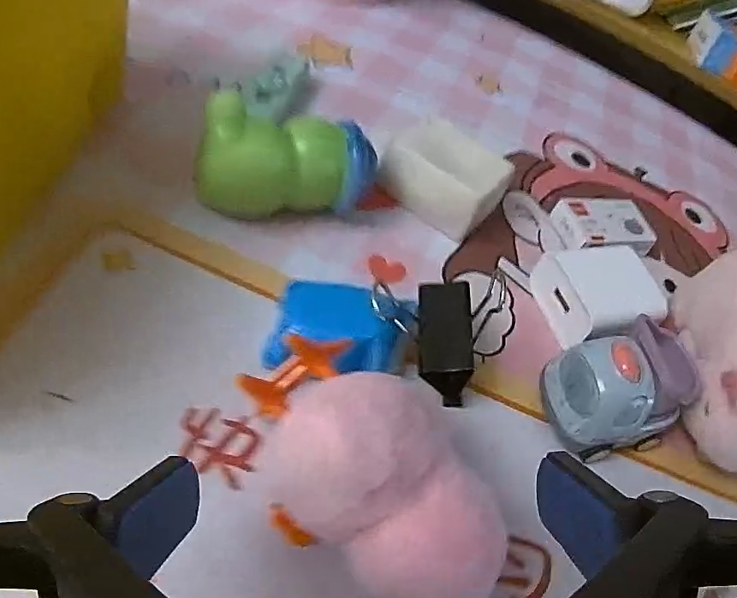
Can you see whether the spot at pixel <36, 145> or the spot at pixel <287, 567> is farther from the camera?
The spot at pixel <36, 145>.

How far does the spot at pixel <68, 557> lie from the point of view of this shot (cm)?
Roughly 7.7 centimetres.

Along the viewing direction, how far away is the spot at pixel <165, 391> (cm)?
Roughly 21.4 centimetres.

